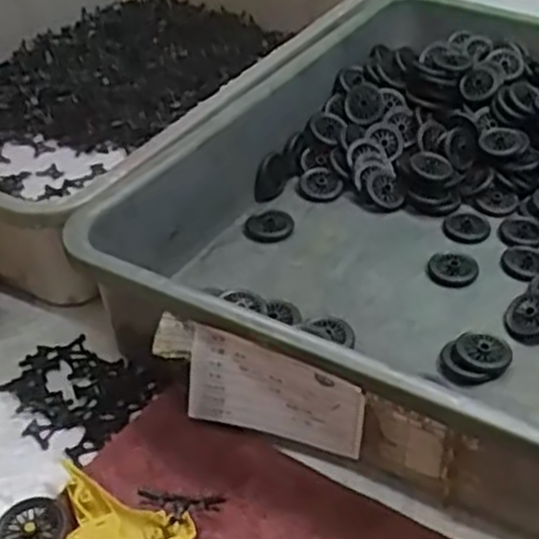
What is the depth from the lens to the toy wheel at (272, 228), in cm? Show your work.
Edge pixels: (243, 226), (294, 226)
Physical size across the view: about 4.2 cm
Size in the image = 294 - 243 = 51 px
Focal length: about 780 px
Distance from the camera = focal length * physical size / size in the image = 780 * 4.2 / 51 = 64.2 cm
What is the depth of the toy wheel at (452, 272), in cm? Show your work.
Edge pixels: (426, 267), (478, 272)
Physical size across the view: about 4.1 cm
Size in the image = sqrt((478 - 426)^2 + (272 - 267)^2) = 52 px
Distance from the camera = focal length * physical size / size in the image = 780 * 4.1 / 52 = 61.5 cm
